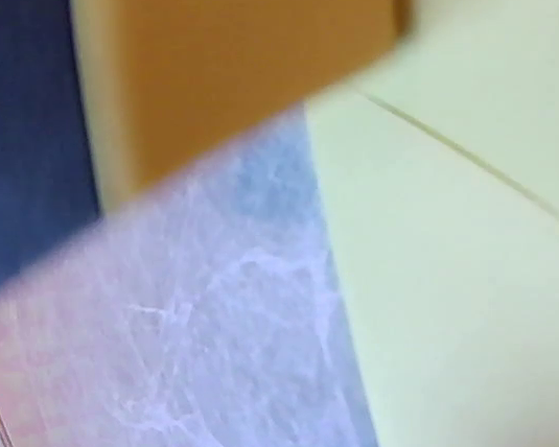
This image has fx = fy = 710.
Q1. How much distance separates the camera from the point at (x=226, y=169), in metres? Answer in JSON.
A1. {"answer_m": 0.127}

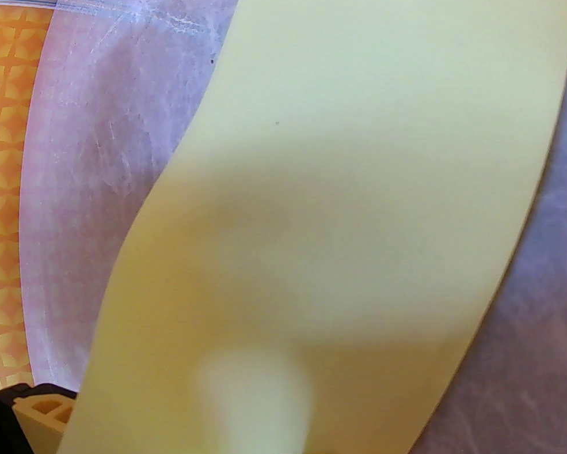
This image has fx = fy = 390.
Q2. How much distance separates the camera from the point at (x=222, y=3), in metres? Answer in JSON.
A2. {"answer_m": 0.115}

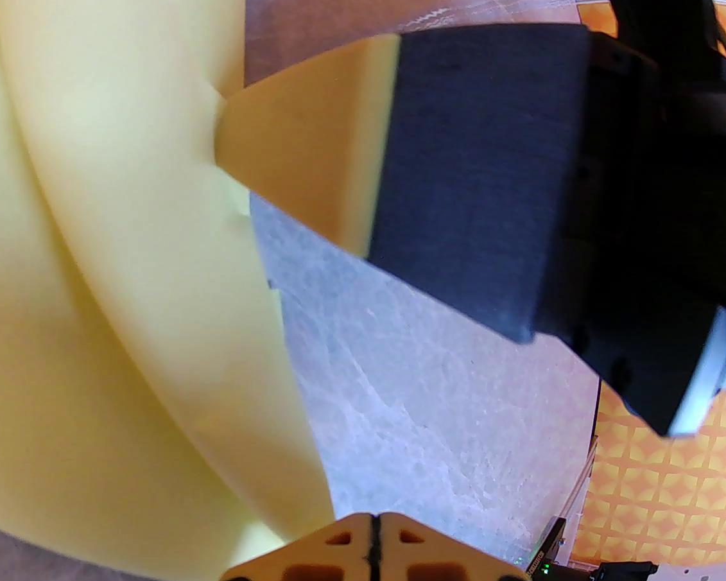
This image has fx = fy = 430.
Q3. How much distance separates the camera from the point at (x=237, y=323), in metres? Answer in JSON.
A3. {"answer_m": 0.085}

